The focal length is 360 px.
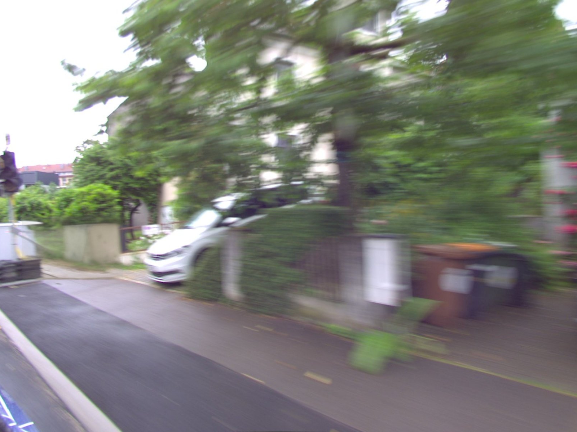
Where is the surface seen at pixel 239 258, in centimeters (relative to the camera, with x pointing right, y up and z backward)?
(-71, -60, -527)

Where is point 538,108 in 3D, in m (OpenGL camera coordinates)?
(2.01, 0.84, -2.93)

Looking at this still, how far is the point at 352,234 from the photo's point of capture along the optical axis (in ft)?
14.9

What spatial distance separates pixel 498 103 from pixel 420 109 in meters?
0.70

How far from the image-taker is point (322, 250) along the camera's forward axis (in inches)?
164

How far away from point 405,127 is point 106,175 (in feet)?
55.2

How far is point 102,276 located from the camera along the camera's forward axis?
359 inches

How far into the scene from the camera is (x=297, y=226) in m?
4.39

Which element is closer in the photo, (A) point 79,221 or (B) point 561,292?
(B) point 561,292

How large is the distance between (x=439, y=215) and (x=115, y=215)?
9.72m

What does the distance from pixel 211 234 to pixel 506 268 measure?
4.94 meters

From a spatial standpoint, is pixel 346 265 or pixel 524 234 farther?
pixel 524 234

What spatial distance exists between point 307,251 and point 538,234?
178 inches

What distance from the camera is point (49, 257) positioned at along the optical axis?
12730mm

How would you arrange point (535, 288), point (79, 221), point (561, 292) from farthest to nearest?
1. point (79, 221)
2. point (561, 292)
3. point (535, 288)

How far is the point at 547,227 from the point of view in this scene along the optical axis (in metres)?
7.38

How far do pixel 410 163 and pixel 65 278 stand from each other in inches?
343

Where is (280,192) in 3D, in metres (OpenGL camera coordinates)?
(-0.14, 0.42, -6.60)

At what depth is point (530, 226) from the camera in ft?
24.8

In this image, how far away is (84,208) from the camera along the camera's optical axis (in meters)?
10.8

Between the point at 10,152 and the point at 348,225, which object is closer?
the point at 348,225

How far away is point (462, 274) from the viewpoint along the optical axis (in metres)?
4.12

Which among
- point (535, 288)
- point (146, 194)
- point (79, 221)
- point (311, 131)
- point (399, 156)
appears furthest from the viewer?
point (146, 194)
